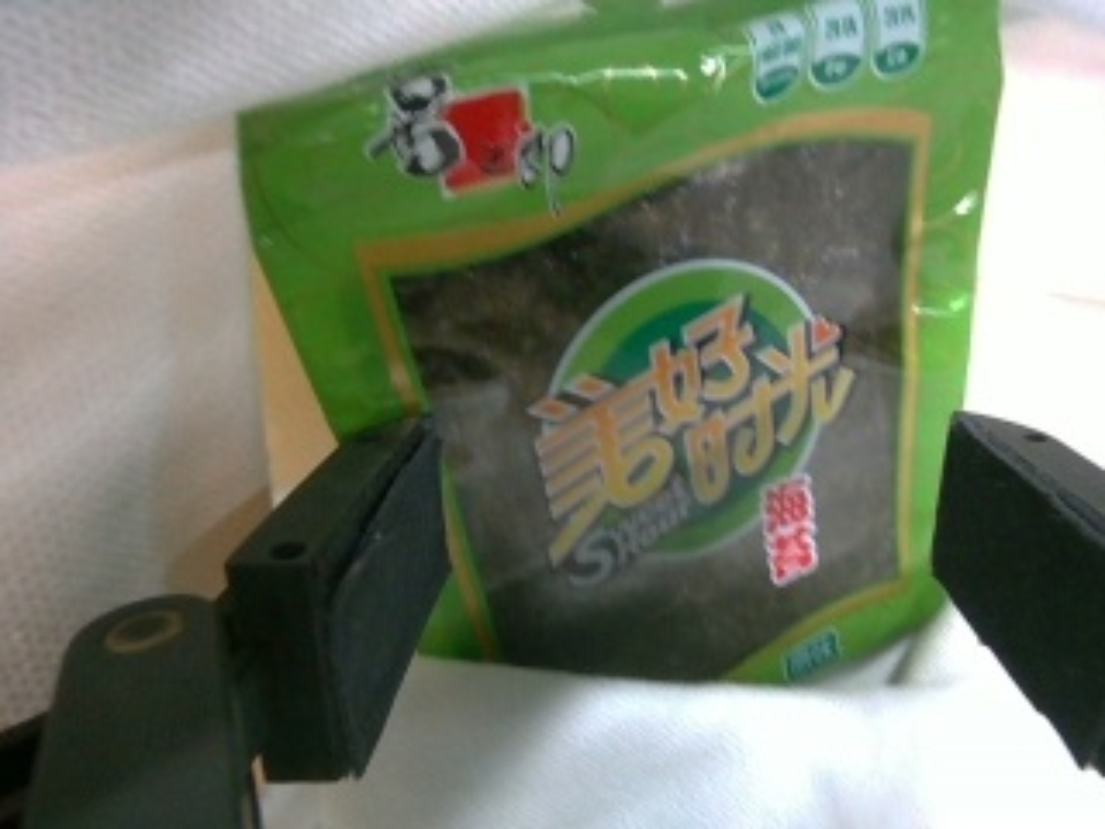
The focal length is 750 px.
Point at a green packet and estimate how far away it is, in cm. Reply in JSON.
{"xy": [616, 222], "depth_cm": 10.9}
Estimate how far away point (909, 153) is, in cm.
12.0
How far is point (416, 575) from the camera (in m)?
0.084
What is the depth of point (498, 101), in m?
0.095
